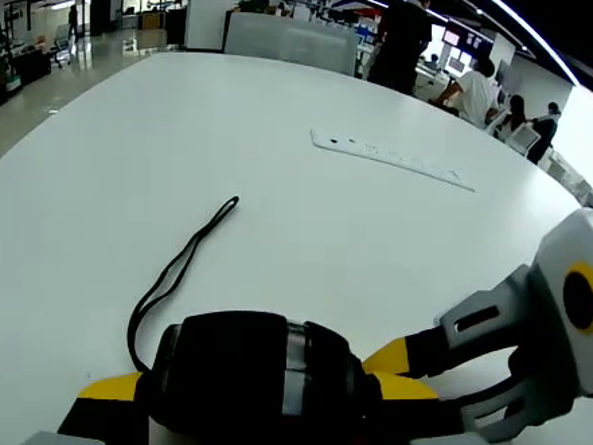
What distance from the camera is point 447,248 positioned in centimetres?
28.3

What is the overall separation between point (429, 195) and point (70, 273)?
40.9 cm

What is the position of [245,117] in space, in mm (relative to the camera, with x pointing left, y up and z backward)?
(73, 158, -400)

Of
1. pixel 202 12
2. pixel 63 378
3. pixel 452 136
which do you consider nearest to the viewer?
pixel 63 378

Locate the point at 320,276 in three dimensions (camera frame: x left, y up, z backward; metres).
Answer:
(-0.019, -0.040, -0.213)

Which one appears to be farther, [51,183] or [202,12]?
[202,12]

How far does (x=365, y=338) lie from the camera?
0.595 ft

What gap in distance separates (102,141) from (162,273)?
0.234m

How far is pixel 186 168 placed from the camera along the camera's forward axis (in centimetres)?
27.5

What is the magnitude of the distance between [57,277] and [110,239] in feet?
0.178

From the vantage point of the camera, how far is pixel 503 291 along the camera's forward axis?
122mm

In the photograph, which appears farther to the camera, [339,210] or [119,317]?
[339,210]

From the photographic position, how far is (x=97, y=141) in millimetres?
285

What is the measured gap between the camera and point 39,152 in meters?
0.249

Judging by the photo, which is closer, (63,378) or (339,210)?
(63,378)

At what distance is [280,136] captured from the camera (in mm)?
375

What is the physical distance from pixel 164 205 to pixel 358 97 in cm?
58.7

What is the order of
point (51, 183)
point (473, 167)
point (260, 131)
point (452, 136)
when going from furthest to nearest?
1. point (452, 136)
2. point (473, 167)
3. point (260, 131)
4. point (51, 183)

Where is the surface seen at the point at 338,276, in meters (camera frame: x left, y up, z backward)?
(-0.033, -0.041, -0.217)

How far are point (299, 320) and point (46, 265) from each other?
7.78 inches

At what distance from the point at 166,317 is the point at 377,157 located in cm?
35.0

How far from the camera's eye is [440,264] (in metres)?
0.260

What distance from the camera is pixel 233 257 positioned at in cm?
20.6
